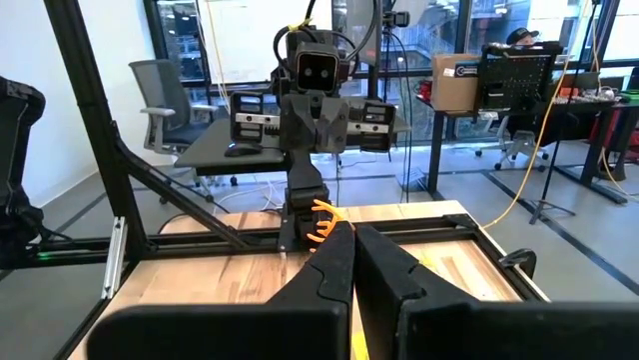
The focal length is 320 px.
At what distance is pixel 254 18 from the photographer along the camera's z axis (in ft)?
9.456

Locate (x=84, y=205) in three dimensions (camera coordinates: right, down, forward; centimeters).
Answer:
(-210.9, 23.1, 278.3)

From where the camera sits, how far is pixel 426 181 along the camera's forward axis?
2869 millimetres

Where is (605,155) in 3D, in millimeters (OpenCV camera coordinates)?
(2555, -214, 2906)

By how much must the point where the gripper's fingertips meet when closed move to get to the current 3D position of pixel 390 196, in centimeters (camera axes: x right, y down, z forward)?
(52.6, 12.5, 254.0)

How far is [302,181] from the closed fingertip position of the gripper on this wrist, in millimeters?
551

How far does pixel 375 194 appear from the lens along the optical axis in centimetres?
269.2

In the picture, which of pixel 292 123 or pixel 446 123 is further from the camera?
pixel 446 123

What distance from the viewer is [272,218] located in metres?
0.811

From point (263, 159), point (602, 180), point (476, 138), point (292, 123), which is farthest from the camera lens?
point (476, 138)

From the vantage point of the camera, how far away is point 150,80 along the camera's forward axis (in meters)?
2.547

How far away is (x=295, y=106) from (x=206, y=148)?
92.2 centimetres

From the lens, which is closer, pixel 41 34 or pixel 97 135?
pixel 97 135

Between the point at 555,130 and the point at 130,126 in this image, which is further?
the point at 130,126

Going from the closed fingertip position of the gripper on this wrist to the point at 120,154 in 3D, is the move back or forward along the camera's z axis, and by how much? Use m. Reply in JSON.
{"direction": "forward", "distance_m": 0.485}

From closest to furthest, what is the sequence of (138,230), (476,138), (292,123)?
(292,123) → (138,230) → (476,138)

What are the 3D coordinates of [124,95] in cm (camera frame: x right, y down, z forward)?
(-189.8, -78.6, 300.7)

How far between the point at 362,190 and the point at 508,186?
1.273m

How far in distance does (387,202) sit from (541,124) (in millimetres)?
1207

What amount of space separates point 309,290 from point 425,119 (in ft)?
11.987

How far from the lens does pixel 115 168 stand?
1.970ft

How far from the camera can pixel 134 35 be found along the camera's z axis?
10.034ft

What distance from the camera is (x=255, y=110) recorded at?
0.361m

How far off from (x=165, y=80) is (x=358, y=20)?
2.150 meters

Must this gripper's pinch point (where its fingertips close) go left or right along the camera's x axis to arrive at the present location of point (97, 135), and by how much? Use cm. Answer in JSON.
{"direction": "left", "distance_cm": 42.0}

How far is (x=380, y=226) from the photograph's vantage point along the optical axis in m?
0.747

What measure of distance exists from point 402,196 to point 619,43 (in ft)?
9.798
